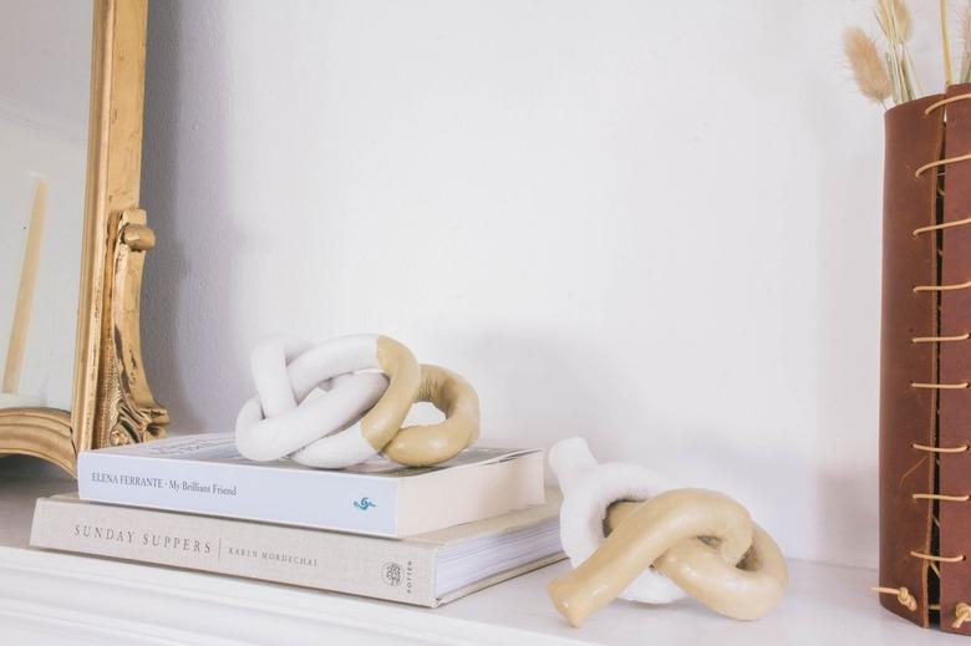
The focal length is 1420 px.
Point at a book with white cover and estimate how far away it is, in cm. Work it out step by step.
Position in the image: (310, 548)
Edge pixels: (34, 533), (557, 559)
Size in pixels = √((557 − 34)² + (559 − 533)²) = 524 px
True size ≈ 30.0 cm
Depth = focal length × true size ÷ size in pixels = 1420 × 30.0 ÷ 524 = 81.3 cm
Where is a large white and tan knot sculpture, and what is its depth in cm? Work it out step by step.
Position in the image: (351, 405)
Edge pixels: (249, 400), (478, 410)
Size in pixels = √((478 − 249)² + (410 − 400)²) = 229 px
True size ≈ 13.5 cm
Depth = focal length × true size ÷ size in pixels = 1420 × 13.5 ÷ 229 = 83.7 cm
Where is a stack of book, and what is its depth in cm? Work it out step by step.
Position in the image: (310, 519)
Edge pixels: (37, 504), (557, 530)
Size in pixels = √((557 − 37)² + (530 − 504)²) = 521 px
True size ≈ 30.2 cm
Depth = focal length × true size ÷ size in pixels = 1420 × 30.2 ÷ 521 = 82.3 cm
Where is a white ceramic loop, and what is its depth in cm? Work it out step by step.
Position in the image: (595, 504)
Edge pixels: (565, 440), (657, 603)
Size in pixels = √((657 − 565)² + (603 − 440)²) = 187 px
True size ≈ 10.4 cm
Depth = focal length × true size ÷ size in pixels = 1420 × 10.4 ÷ 187 = 79.0 cm
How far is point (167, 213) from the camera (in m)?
1.216
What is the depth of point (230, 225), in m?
1.179
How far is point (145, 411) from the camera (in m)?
1.109
